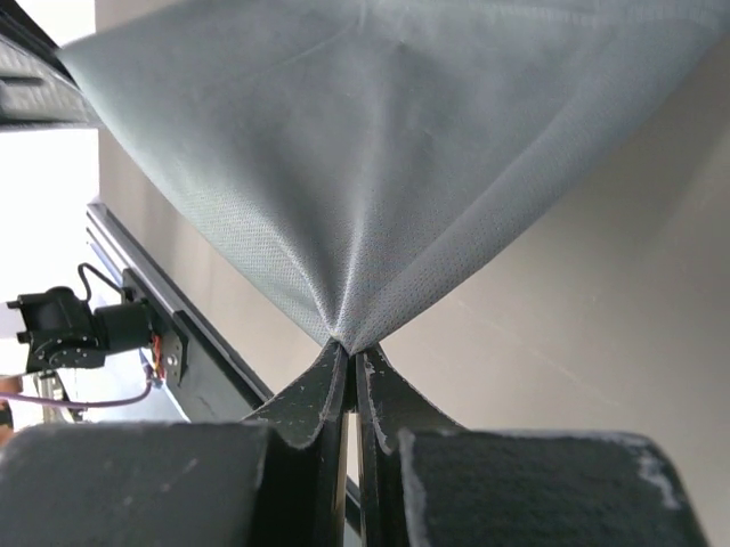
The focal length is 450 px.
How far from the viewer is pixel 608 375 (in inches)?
7.92

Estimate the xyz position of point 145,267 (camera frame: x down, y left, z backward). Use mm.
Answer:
(-14, 306, -620)

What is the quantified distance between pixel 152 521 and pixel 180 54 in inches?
9.14

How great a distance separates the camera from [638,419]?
0.195 meters

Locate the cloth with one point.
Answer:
(376, 148)

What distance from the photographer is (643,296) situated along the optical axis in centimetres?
18.6

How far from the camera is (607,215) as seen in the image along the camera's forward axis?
0.191 m

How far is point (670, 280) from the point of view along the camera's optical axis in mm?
178

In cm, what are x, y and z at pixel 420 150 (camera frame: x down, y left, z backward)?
(-4.8, -2.1, -17.0)

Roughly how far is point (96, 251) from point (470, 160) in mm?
776

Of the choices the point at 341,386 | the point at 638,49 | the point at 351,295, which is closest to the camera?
the point at 341,386

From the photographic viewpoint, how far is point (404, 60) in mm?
205

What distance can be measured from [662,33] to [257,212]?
0.530ft

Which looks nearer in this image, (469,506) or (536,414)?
(469,506)

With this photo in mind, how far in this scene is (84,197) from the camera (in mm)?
757

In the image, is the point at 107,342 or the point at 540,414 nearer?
the point at 540,414

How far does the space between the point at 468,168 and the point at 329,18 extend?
126 millimetres

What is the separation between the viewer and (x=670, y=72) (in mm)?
163
